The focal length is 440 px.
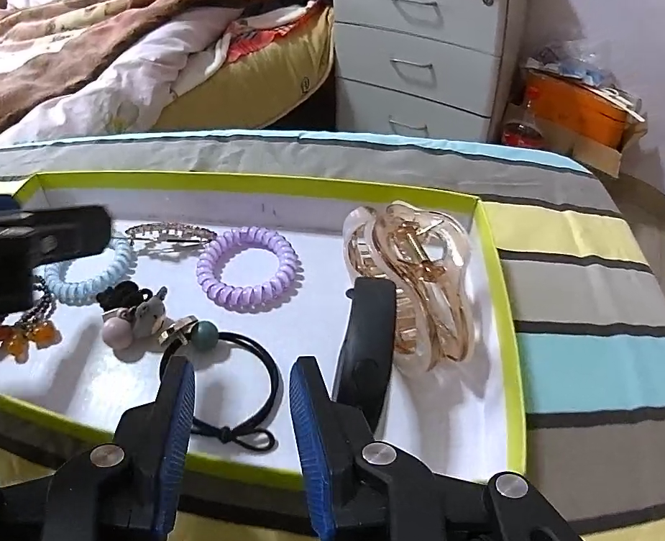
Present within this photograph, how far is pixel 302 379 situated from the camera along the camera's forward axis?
0.110 metres

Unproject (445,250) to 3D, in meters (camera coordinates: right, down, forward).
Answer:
(0.048, -0.008, 0.183)

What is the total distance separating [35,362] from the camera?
175mm

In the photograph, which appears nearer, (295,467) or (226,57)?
(295,467)

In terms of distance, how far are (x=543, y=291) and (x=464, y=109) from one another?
0.762 m

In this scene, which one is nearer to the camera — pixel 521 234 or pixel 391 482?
pixel 391 482

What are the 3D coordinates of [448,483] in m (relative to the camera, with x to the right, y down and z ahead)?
(0.024, 0.041, 0.077)

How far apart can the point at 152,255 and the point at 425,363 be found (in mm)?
156

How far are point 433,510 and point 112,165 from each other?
1.043 ft

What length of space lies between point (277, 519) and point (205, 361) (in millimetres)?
77

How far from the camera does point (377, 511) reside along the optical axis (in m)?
0.070

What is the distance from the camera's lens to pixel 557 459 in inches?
6.35

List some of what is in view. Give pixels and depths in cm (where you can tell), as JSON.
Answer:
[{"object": "rhinestone clip", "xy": [170, 234], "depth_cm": 24.3}, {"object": "bead bracelet", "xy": [5, 335]}, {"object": "blue coil tie", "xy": [84, 277]}, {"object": "black elastic", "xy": [242, 389], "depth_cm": 17.8}, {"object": "cloth-covered table", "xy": [594, 360], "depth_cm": 19.5}, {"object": "purple coil tie", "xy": [249, 268]}]

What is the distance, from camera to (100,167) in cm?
29.6

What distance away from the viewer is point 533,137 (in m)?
0.941

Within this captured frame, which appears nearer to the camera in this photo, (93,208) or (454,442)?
(93,208)

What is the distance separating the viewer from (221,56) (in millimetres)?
761

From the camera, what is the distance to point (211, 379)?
18.0 cm
